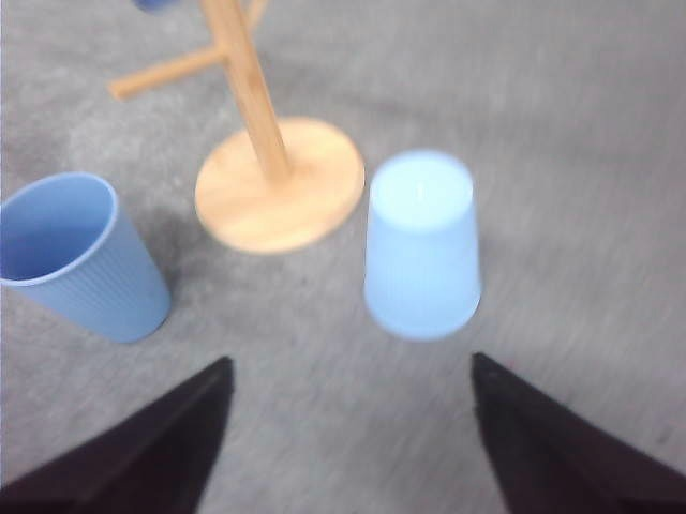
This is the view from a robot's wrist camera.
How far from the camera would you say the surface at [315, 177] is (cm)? 41.6 cm.
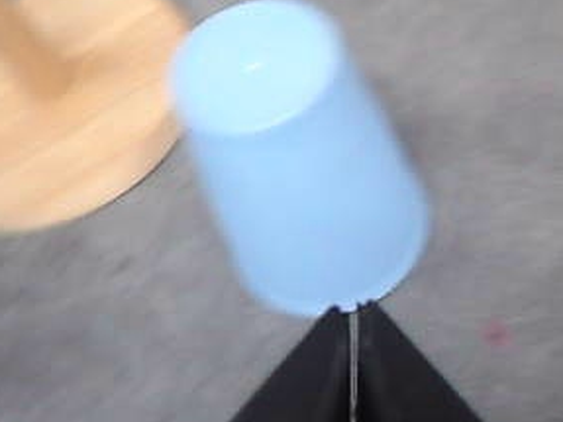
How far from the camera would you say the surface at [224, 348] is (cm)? 35.7 cm.
